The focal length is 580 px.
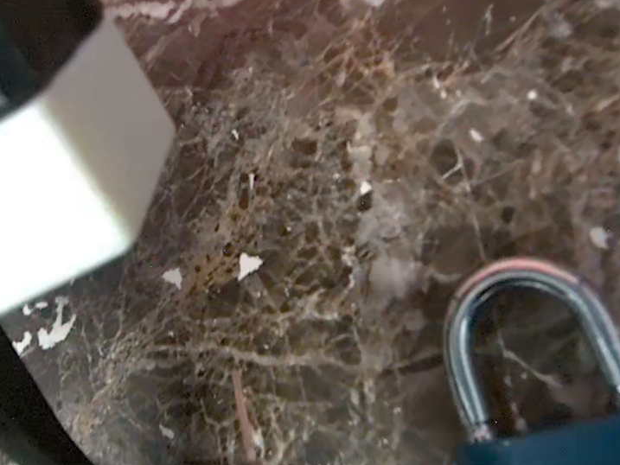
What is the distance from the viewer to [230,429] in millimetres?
155

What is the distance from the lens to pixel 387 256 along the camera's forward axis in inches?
5.41

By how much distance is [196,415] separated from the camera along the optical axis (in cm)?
16.1

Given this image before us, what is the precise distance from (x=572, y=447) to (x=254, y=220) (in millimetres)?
88

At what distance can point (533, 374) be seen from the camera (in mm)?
120

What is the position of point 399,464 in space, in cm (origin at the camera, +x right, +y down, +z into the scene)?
(1.8, 4.5, 13.2)

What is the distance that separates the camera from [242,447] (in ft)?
0.501

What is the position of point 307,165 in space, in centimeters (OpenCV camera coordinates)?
(-0.1, -1.7, 15.2)

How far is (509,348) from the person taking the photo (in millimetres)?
122

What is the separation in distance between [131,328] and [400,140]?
0.099 meters

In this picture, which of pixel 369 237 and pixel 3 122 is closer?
pixel 3 122

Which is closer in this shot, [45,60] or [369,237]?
[45,60]

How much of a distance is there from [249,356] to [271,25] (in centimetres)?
8.6

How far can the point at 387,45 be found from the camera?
0.143m

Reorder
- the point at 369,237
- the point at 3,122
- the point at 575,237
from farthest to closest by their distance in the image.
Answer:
1. the point at 369,237
2. the point at 575,237
3. the point at 3,122

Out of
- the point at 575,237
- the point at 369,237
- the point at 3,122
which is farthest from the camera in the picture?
the point at 369,237

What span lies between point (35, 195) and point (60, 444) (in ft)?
0.310

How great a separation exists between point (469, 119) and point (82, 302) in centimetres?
13.5

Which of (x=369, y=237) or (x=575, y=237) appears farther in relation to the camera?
(x=369, y=237)

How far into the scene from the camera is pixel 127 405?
176 millimetres

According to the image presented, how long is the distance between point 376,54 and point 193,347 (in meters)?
0.090

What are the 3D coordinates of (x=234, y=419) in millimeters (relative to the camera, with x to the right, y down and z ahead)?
(-20, 45, 155)

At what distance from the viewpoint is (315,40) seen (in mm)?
155
